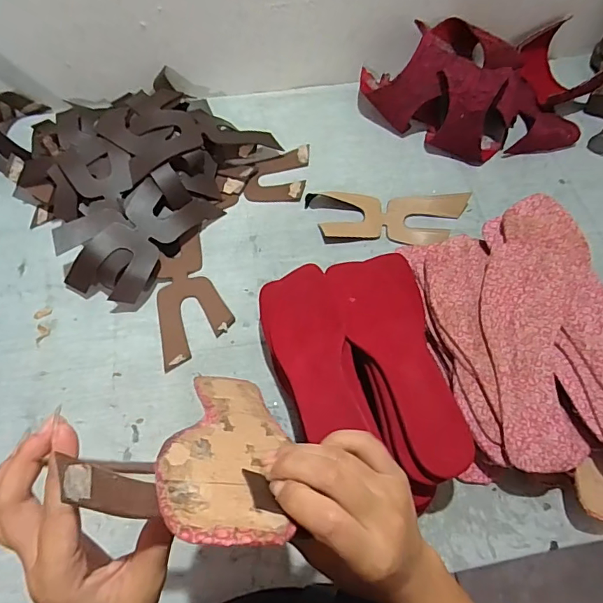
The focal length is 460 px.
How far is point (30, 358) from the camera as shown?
516 millimetres

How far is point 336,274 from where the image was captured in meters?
0.505

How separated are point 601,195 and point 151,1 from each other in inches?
25.77

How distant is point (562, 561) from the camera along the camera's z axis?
1.110 m

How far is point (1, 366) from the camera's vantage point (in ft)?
1.682

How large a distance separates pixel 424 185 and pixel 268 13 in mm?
311

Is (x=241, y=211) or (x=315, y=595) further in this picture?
(x=241, y=211)

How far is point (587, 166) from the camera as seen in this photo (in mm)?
667

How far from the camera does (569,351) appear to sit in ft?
1.528

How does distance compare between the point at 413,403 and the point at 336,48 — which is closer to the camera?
the point at 413,403

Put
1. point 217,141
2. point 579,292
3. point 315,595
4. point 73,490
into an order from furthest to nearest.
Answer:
point 217,141
point 579,292
point 315,595
point 73,490

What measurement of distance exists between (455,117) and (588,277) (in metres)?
0.276

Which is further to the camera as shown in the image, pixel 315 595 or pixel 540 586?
pixel 540 586

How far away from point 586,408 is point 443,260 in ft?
0.677

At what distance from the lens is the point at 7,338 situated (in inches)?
20.82

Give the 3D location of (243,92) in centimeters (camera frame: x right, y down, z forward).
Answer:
(-9.0, -32.2, 70.7)

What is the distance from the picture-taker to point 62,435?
211 mm

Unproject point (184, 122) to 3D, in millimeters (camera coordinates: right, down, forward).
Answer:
(-154, -236, 603)

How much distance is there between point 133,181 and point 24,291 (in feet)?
0.611

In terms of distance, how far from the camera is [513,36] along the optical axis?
0.701m

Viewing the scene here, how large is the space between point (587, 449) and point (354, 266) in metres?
0.294

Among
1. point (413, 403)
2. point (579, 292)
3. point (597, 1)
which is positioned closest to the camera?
point (413, 403)

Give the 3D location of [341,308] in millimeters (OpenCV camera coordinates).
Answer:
(43, 8, 486)
